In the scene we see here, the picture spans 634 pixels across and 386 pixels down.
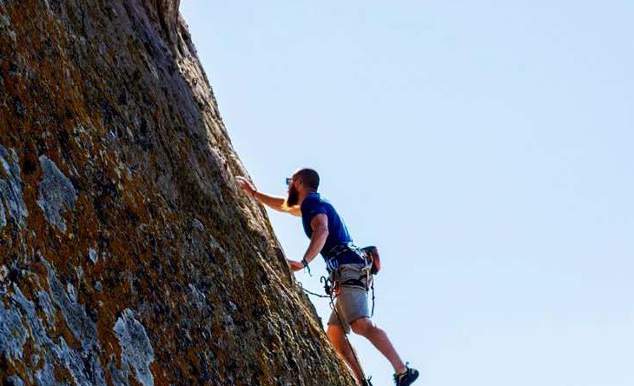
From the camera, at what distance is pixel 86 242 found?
18.4 feet

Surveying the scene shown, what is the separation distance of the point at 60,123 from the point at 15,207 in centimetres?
118

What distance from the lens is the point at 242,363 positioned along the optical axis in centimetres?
676

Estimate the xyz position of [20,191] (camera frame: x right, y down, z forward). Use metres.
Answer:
(-1.49, -0.01, 5.06)

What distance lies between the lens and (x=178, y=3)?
11179mm

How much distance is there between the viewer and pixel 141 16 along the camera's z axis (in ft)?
31.2

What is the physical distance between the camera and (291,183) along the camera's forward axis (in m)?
11.2

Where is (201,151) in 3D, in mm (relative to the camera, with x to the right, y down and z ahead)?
(-1022, -363, 8847)

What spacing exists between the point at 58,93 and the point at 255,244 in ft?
9.26

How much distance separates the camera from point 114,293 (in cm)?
558

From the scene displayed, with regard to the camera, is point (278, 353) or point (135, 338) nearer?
point (135, 338)

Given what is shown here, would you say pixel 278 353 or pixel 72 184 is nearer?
pixel 72 184

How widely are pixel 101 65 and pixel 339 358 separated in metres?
3.46

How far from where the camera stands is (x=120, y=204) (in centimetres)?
629

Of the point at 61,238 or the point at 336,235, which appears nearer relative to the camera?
the point at 61,238

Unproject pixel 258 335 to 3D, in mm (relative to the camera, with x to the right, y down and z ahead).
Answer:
(-428, 1037, 7301)

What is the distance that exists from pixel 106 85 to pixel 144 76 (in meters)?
1.11

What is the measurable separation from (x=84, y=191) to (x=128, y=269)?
1.71 ft

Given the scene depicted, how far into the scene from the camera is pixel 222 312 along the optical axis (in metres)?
6.93

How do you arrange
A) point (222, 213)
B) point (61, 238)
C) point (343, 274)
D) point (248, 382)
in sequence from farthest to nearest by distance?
point (343, 274)
point (222, 213)
point (248, 382)
point (61, 238)

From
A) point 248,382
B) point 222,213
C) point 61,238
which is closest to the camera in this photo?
point 61,238

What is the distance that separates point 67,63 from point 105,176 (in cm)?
95

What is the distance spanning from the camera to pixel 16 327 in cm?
442
